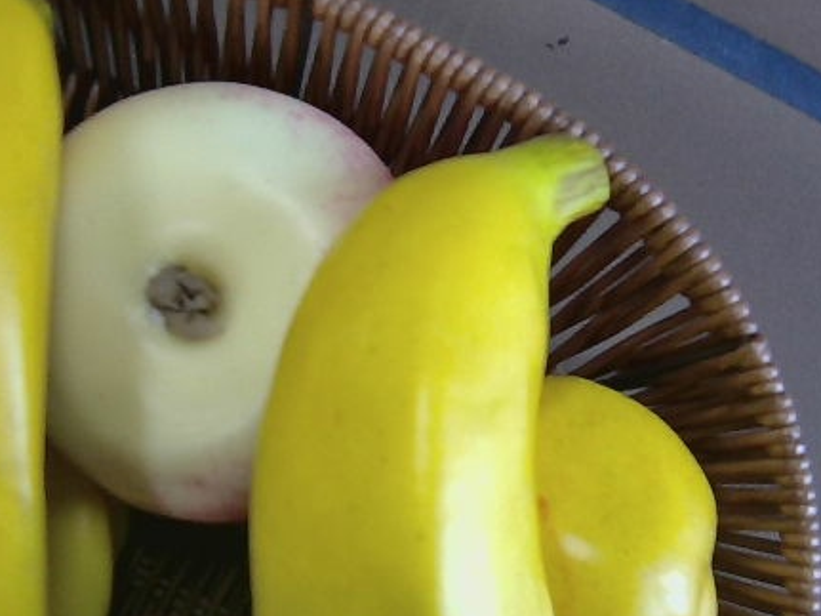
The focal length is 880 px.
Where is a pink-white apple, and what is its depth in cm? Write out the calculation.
Pixel: (212, 191)
Opposite edges: (90, 476), (257, 89)
Size in pixels = sqrt((257 - 90)^2 + (476 - 89)^2) = 421 px
Physical size ≈ 7.2 cm
Depth = focal length * physical size / size in pixels = 880 * 7.2 / 421 = 15.0 cm
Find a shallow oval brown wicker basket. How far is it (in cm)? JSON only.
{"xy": [157, 10], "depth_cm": 18.2}
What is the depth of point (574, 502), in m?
0.139
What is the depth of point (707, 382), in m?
0.176
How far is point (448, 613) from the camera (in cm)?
10.3
